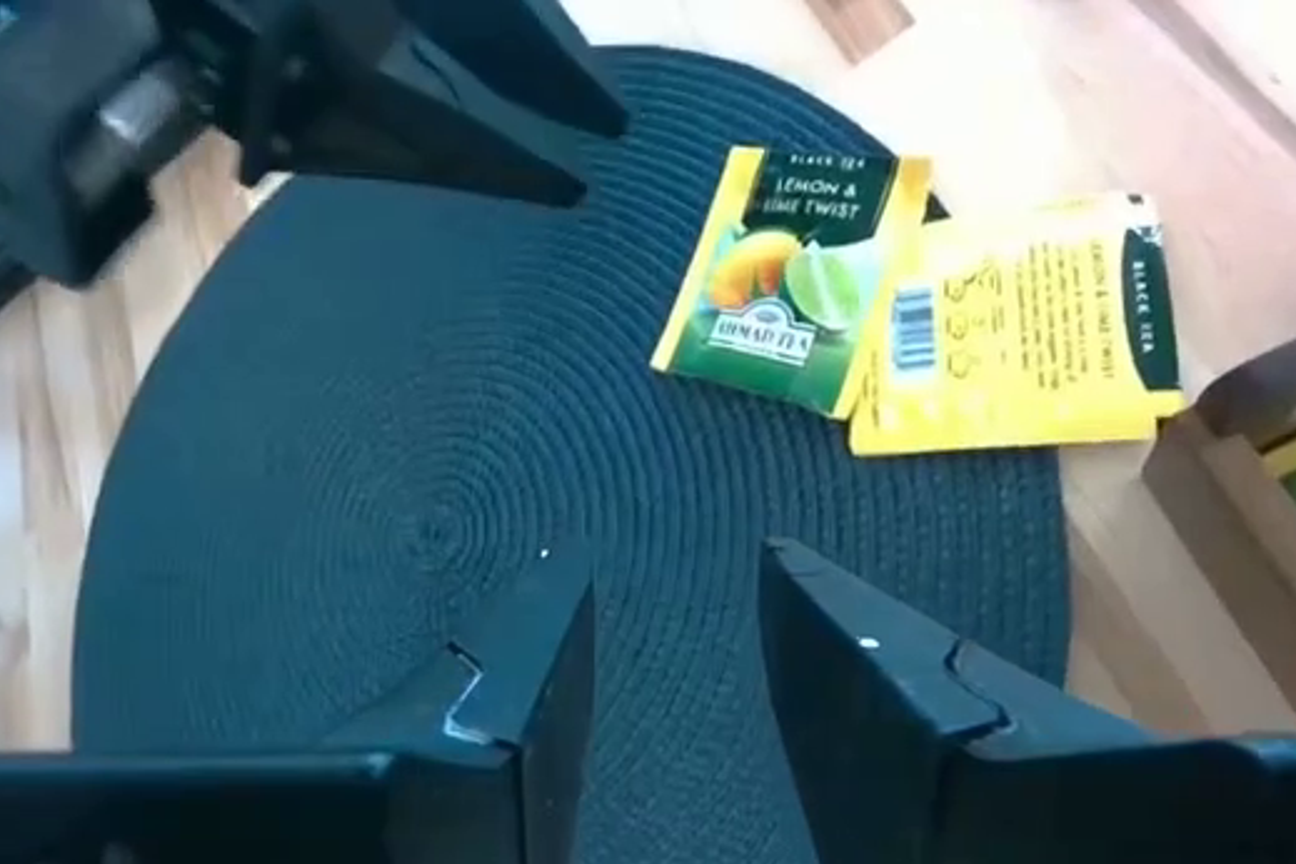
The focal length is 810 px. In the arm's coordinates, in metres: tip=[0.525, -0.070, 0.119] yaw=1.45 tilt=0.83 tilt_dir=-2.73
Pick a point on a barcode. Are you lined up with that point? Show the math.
Barcode: at (915, 298)
Spot straight below the gripper: (880, 647)
Gap right in the image ≈ 0.021 m
Gap up in the image ≈ 0.090 m
Image right, in the arm's axes = (cos(yaw), sin(yaw)) = (cos(1.45), sin(1.45)) = (0.121, 0.993)
Image up, in the arm's axes = (-sin(yaw), cos(yaw)) = (-0.993, 0.121)
Move = gap right × image right + gap up × image up = 0.021 × (0.121, 0.993) + 0.090 × (-0.993, 0.121) = (-0.087, 0.032) m
New position = tip + move = (0.525, -0.070) + (-0.087, 0.032) = (0.438, -0.038) m
Length of the move = √((-0.087)² + 0.032²) = 0.093 m
Lined up (within 0.02 m)? 0.093 ≥ 0.02, so no
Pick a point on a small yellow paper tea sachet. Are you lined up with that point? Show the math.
Small yellow paper tea sachet: at (815, 213)
Spot straight below the gripper: (880, 647)
Gap right in the image ≈ -0.003 m
Gap up in the image ≈ 0.124 m
Image right, in the arm's axes = (cos(yaw), sin(yaw)) = (cos(1.45), sin(1.45)) = (0.121, 0.993)
Image up, in the arm's axes = (-sin(yaw), cos(yaw)) = (-0.993, 0.121)
Move = gap right × image right + gap up × image up = -0.003 × (0.121, 0.993) + 0.124 × (-0.993, 0.121) = (-0.123, 0.012) m
New position = tip + move = (0.525, -0.070) + (-0.123, 0.012) = (0.402, -0.058) m
Length of the move = √((-0.123)² + 0.012²) = 0.124 m
Lined up (within 0.02 m)? 0.124 ≥ 0.02, so no
